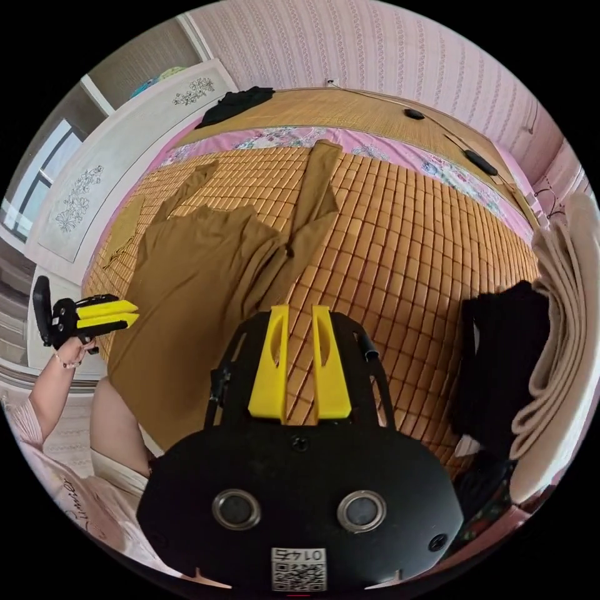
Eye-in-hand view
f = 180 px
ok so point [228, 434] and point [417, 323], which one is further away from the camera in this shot point [417, 323]
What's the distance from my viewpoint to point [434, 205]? 0.262 metres
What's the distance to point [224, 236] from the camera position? 0.305 metres
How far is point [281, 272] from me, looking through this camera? 0.266 metres
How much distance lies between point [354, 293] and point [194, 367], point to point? 0.290 metres
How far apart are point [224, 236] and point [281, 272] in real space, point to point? 0.149 metres
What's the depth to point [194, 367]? 0.261 metres
